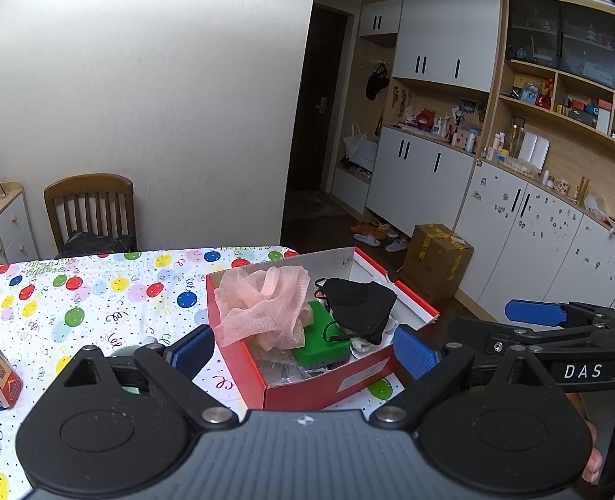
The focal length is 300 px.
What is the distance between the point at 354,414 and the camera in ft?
0.20

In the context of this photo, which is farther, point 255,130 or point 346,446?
point 255,130

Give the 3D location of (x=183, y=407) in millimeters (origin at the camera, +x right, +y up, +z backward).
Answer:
(-30, -38, -59)

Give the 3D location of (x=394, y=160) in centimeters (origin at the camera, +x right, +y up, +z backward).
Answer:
(71.8, 74.1, -230.4)

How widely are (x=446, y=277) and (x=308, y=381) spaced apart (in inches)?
66.18

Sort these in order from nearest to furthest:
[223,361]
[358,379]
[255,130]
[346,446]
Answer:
[346,446] → [358,379] → [223,361] → [255,130]

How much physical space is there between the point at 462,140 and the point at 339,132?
4.616 feet

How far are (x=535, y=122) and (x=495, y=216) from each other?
76.2 cm

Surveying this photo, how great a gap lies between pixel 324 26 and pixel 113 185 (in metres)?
2.62

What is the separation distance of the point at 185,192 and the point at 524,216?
5.940 feet

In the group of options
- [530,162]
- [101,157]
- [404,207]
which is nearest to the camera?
[101,157]

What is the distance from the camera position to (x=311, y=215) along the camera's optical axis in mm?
2785

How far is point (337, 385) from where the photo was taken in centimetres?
32.1

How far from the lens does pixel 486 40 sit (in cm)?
130.0

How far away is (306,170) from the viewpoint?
123.09 inches

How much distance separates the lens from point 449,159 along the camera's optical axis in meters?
1.82

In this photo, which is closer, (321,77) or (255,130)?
(255,130)

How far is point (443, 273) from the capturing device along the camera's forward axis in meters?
1.69

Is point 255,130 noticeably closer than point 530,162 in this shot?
Yes

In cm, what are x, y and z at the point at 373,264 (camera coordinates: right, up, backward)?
(11.3, -2.5, -49.8)

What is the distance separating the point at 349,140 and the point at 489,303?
2.09 meters

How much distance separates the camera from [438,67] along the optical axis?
1.72 metres

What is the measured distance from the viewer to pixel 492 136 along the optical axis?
1560mm
